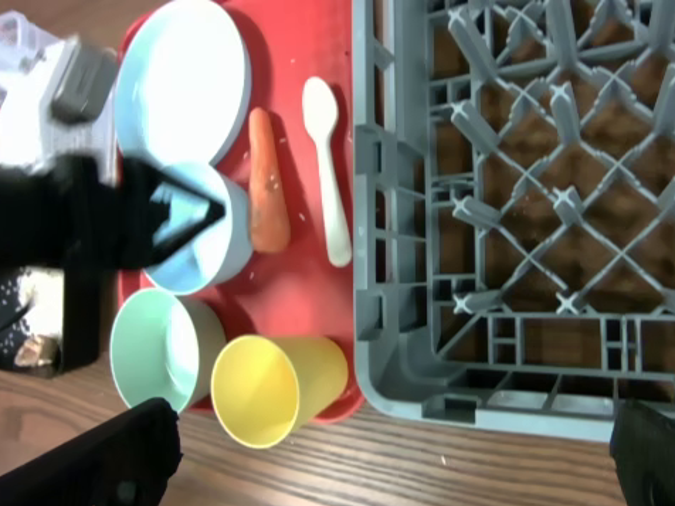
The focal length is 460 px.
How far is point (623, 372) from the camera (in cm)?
27.8
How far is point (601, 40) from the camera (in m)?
0.30
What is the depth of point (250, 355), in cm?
34.9
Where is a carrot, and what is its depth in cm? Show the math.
Pixel: (271, 228)
Edges: (261, 109), (272, 253)
Apparent span = √((272 − 261)² + (253 − 109)²) = 144 px
Physical span ≈ 12.9 cm
Depth = focal length × physical span ÷ apparent span = 460 × 12.9 ÷ 144 = 41.2 cm
